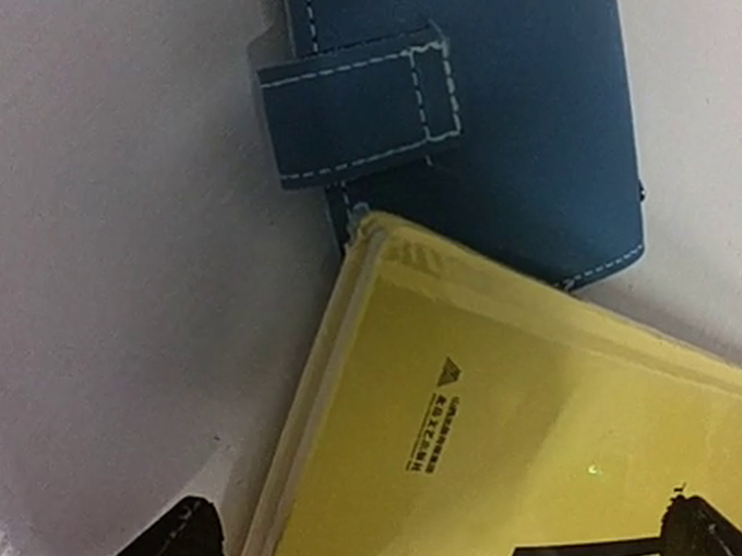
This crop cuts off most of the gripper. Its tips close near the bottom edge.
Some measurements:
| required gripper move to reach the blue wallet seen at (449, 23) (centimeters) | left by 0, then up by 7, then forward by 5 |
